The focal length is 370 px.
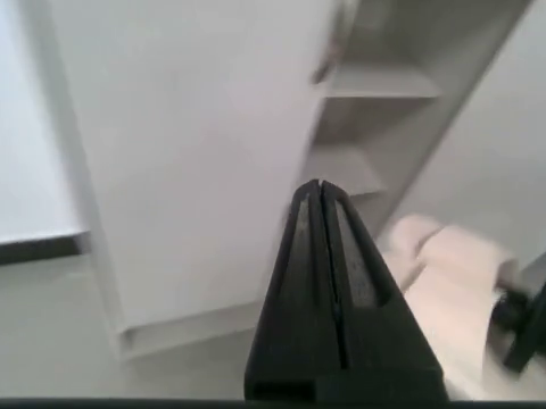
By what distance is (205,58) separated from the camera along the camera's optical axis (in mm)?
300

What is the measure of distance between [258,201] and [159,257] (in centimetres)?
12.7

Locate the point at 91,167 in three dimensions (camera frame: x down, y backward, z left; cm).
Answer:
(-3.1, -31.4, 15.1)

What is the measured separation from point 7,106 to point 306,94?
40.5 centimetres

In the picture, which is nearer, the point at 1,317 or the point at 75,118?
the point at 75,118

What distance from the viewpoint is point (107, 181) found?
1.076 ft

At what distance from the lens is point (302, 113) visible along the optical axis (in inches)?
14.91

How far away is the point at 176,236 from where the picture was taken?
16.08 inches

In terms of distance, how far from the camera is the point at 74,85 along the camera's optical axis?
0.884ft

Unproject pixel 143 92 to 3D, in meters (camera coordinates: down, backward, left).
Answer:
(-0.088, -0.295, 0.102)

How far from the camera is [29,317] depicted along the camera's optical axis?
707 millimetres

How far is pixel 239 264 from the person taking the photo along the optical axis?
0.490 metres

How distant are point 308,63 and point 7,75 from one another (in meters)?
0.390

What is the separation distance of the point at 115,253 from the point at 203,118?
0.168m

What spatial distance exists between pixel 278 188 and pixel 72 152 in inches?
8.36

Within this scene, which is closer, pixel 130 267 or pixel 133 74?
pixel 133 74

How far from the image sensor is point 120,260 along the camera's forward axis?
0.392 m

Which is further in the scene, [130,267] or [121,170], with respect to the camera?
[130,267]

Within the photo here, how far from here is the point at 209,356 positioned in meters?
0.620

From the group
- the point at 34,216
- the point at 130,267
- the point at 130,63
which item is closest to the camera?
the point at 130,63

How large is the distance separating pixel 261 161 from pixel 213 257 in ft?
0.463

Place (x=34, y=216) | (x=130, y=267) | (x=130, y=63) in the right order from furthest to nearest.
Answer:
(x=34, y=216)
(x=130, y=267)
(x=130, y=63)

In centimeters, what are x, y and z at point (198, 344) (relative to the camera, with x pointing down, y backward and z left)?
(22.2, -58.5, 11.8)
